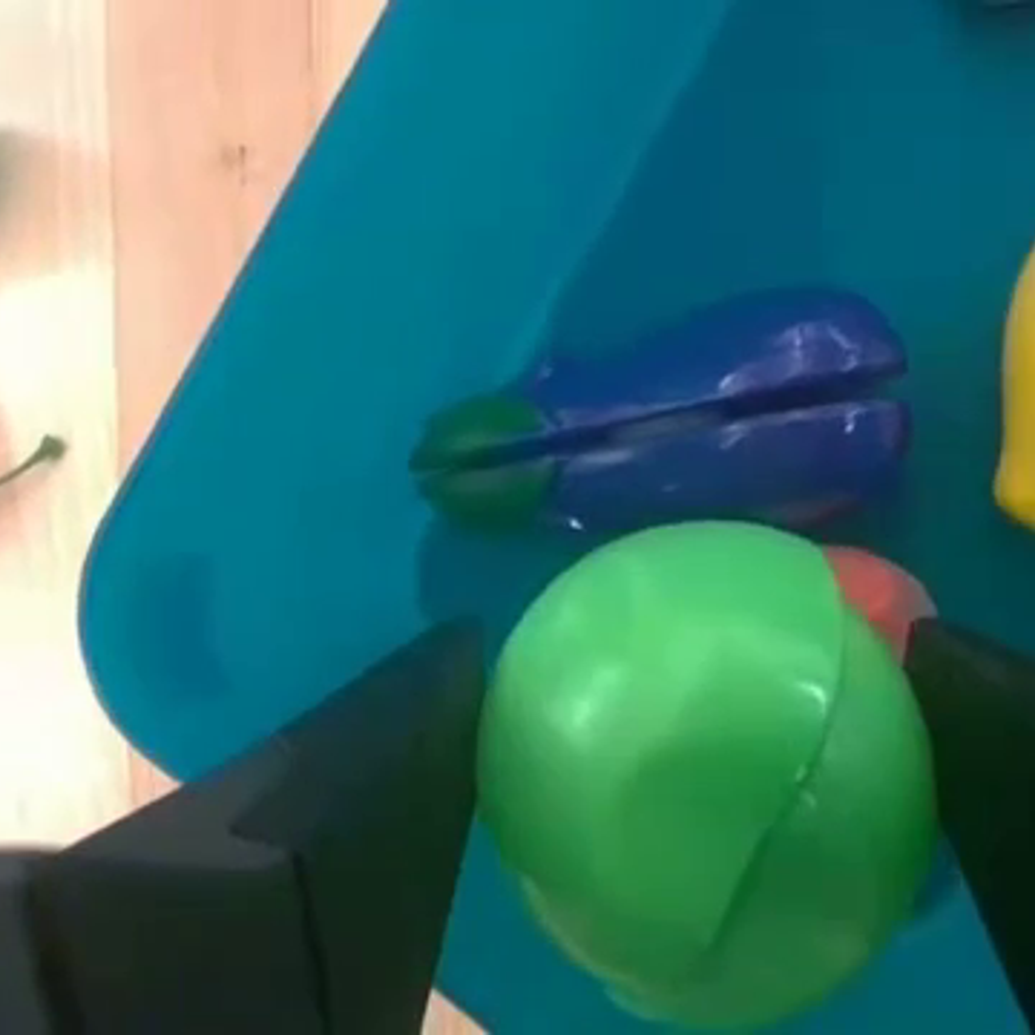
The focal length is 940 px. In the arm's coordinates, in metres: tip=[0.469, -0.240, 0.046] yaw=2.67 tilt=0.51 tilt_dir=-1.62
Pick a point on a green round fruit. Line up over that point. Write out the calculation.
Green round fruit: at (700, 754)
Going straight down, the gripper lands at: (681, 673)
Gap right in the image ≈ 0.005 m
Gap up in the image ≈ -0.005 m
Image right, in the arm's axes = (cos(yaw), sin(yaw)) = (cos(2.67), sin(2.67)) = (-0.891, 0.454)
Image up, in the arm's axes = (-sin(yaw), cos(yaw)) = (-0.454, -0.891)
Move = gap right · image right + gap up · image up = 0.005 · (-0.891, 0.454) + (-0.005) · (-0.454, -0.891) = (-0.002, 0.007) m
Goal = tip + move = (0.469, -0.240) + (-0.002, 0.007) = (0.467, -0.233) m
Distance to move = √((-0.002)² + 0.007²) = 0.007 m
Lined up before the move (within 0.02 m)? 0.007 < 0.02, so yes
